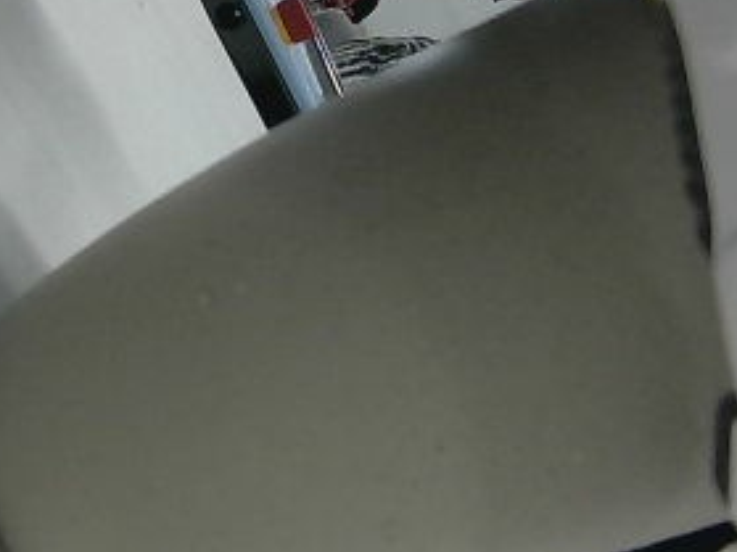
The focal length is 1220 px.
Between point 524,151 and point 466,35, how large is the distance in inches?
0.99

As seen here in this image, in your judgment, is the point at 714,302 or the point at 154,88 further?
the point at 154,88

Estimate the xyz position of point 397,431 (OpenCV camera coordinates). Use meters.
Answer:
(0.003, 0.018, 0.144)

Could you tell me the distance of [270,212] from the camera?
151mm

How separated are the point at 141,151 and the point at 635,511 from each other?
0.697 ft

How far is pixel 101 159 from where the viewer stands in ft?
0.943

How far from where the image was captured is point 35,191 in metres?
0.233

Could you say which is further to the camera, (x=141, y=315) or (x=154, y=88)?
(x=154, y=88)

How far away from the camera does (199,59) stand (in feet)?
1.617

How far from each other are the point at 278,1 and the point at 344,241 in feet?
1.996

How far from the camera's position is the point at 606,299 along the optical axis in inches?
5.47

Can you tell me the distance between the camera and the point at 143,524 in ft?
0.503

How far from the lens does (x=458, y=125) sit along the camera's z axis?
14.7 cm

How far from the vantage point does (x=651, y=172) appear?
13.9 cm

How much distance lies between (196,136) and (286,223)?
0.280 metres

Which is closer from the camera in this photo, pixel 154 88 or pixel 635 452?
pixel 635 452

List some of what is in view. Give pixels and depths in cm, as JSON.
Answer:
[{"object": "cup", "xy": [379, 405], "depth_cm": 14.3}]

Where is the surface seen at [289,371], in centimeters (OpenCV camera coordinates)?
(-0.9, 1.1, 14.5)
